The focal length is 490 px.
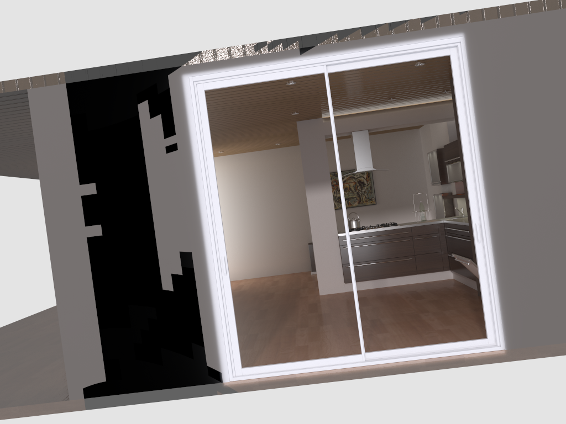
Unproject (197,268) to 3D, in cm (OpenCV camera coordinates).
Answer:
(-73, 48, 415)

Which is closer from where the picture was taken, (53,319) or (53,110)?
(53,110)

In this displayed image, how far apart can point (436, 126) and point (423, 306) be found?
12.5ft

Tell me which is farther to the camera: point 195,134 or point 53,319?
point 53,319

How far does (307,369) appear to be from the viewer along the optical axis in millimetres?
4116

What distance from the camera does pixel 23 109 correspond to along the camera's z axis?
4824mm

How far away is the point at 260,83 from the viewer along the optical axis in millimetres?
5036

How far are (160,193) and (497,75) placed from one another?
295cm

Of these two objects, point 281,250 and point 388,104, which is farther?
point 281,250

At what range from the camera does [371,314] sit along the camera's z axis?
5.84 meters

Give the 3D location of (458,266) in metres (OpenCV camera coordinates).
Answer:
(2.47, 0.77, 6.91)

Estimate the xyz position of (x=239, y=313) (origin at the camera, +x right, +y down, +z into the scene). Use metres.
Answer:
(-0.62, 1.45, 6.99)

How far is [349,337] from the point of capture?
16.4 ft

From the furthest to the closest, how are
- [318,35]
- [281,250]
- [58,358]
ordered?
[281,250], [58,358], [318,35]

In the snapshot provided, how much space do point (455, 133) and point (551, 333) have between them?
4.55m

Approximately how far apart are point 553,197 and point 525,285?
2.48 feet

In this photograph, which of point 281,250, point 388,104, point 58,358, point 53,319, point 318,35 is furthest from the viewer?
point 281,250

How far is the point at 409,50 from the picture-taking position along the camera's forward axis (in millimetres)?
4056

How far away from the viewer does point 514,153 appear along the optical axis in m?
4.00

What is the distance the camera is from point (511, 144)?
13.1 feet

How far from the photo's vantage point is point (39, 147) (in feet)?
13.8

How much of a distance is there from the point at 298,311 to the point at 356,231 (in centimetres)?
163

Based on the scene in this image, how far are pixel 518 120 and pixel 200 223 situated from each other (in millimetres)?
2754
